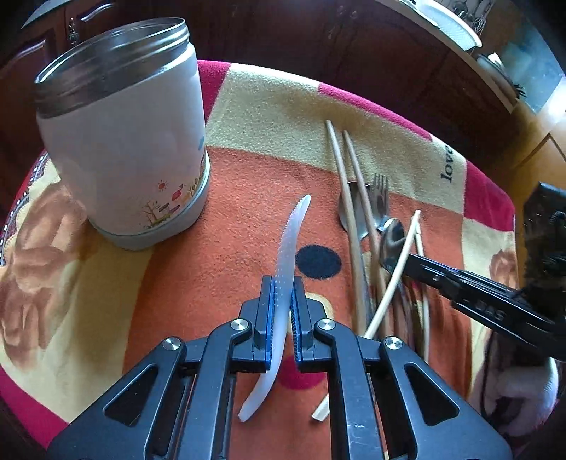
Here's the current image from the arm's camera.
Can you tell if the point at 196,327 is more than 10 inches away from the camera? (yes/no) No
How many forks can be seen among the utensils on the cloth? There is one fork.
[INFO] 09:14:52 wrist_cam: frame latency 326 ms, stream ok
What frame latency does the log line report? The log line reports a frame latency of 326 ms.
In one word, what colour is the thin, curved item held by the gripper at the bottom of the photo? White
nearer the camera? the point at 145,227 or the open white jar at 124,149 open white jar at 124,149
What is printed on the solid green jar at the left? The jar at the left is white, not green, and it has a small flower design on it.
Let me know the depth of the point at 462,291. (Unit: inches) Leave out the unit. 4.2
